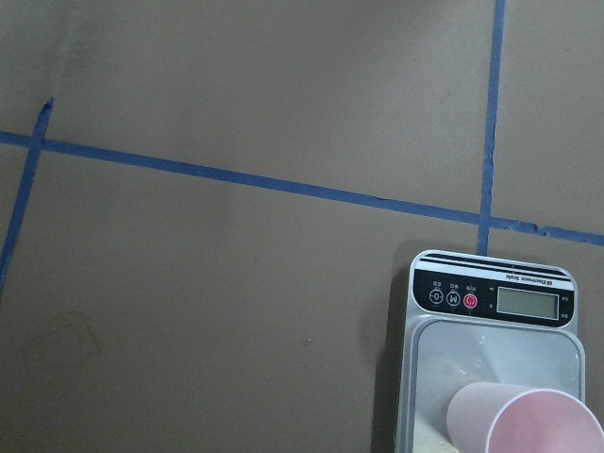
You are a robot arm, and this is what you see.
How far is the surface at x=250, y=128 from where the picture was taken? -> 40 cm
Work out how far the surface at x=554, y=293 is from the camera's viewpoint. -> 37 cm
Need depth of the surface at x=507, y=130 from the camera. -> 41 cm
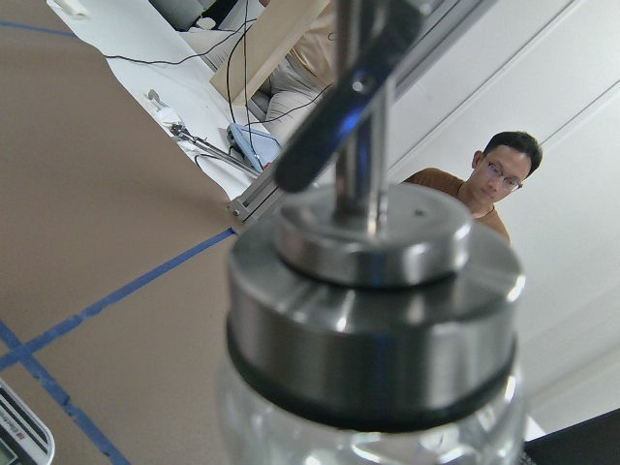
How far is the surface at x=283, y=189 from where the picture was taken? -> 16 cm
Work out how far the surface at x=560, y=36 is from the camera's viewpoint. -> 208 cm
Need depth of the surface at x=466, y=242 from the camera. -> 21 cm
